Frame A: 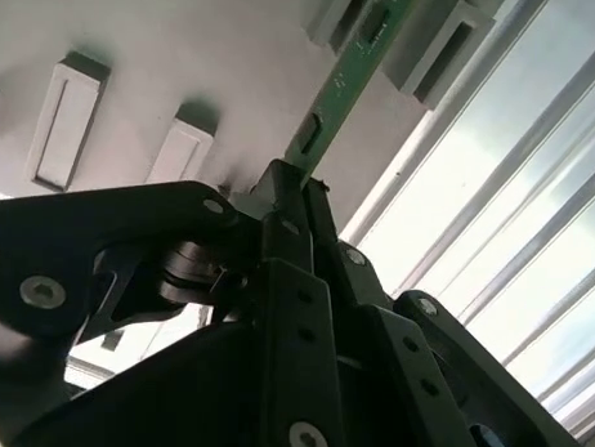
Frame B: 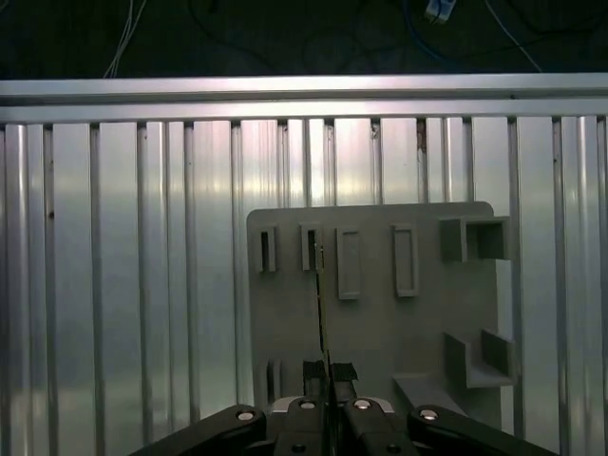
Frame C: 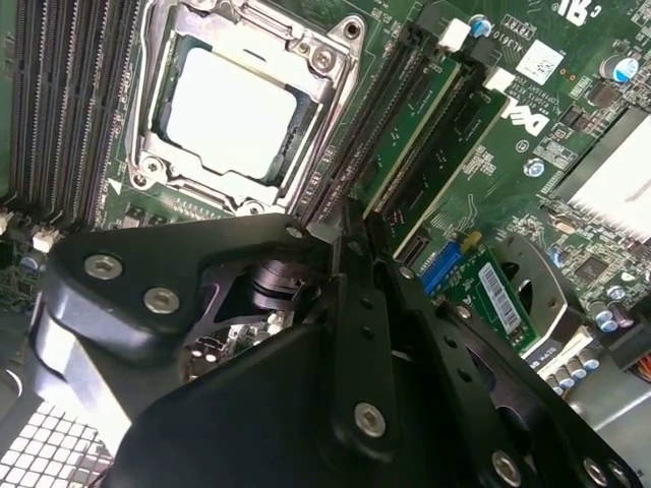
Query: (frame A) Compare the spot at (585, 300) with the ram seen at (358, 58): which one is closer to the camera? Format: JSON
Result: {"result": "ram seen at (358, 58)"}
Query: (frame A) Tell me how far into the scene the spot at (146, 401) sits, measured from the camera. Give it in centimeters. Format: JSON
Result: {"result_cm": 6.8}
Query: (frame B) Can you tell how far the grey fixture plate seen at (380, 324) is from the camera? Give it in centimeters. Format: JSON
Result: {"result_cm": 31.0}
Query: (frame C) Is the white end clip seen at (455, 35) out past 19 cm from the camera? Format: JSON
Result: {"result": false}
